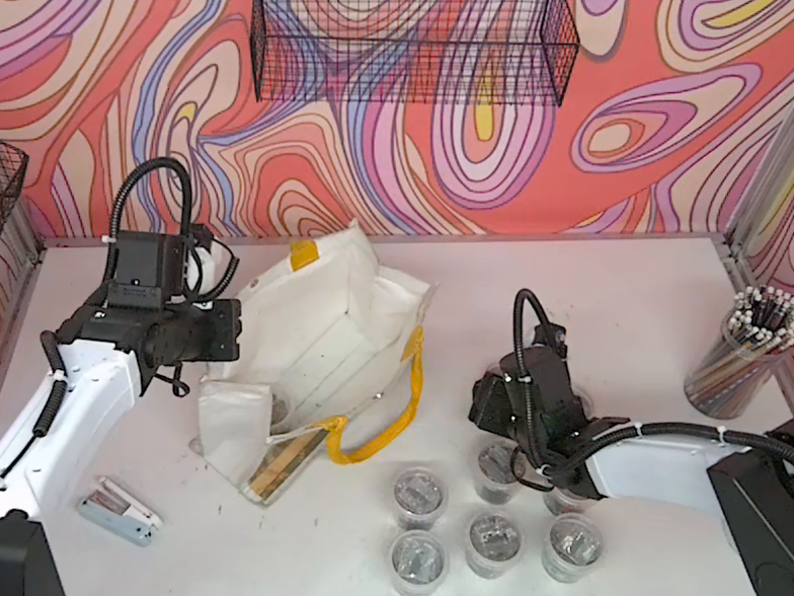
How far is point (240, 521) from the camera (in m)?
0.919
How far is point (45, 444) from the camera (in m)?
0.502
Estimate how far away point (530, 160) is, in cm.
115.3
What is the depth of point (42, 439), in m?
0.505
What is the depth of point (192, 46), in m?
1.003
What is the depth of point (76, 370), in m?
0.568
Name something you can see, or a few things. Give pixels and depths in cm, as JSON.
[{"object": "pencil holder with pencils", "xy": [731, 374], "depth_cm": 95.3}, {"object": "silver stapler", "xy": [113, 510], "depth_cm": 90.5}]
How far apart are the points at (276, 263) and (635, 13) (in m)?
0.577
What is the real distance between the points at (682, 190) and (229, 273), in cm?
80.6
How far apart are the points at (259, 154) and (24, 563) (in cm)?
80.6
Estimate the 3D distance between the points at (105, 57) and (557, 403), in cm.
74.4
